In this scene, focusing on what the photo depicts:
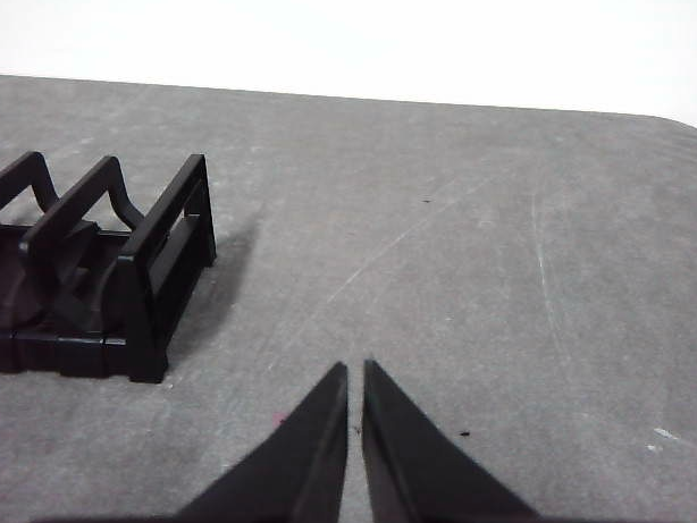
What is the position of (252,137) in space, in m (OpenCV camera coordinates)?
(-0.105, -0.136, 0.560)

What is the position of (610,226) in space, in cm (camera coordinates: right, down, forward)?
(22.4, -3.0, 43.7)

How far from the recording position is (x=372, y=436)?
0.327ft

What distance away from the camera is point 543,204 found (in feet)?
1.520

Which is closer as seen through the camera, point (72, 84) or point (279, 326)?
point (279, 326)

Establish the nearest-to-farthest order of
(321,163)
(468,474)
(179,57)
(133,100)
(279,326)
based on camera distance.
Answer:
(468,474) → (279,326) → (321,163) → (133,100) → (179,57)

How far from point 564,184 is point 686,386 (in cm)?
26.0

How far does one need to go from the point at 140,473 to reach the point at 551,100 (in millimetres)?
671

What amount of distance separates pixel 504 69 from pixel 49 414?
25.25 inches

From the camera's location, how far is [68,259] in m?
0.325

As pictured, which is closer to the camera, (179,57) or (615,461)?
(615,461)

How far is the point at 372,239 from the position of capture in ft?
1.312

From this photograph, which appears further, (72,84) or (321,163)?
(72,84)

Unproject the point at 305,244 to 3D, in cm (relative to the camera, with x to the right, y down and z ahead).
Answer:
(-3.2, -1.3, 38.9)

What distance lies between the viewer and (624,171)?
1.759 ft

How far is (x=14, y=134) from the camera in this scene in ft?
1.735

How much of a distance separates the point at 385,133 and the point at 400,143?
0.031m

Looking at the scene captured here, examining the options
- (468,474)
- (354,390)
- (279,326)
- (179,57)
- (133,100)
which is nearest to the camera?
(468,474)

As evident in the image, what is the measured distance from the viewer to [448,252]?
390mm

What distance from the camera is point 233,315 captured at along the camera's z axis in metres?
0.318

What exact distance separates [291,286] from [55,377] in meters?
0.143

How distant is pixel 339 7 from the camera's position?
0.642m

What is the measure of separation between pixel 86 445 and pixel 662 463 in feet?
0.887
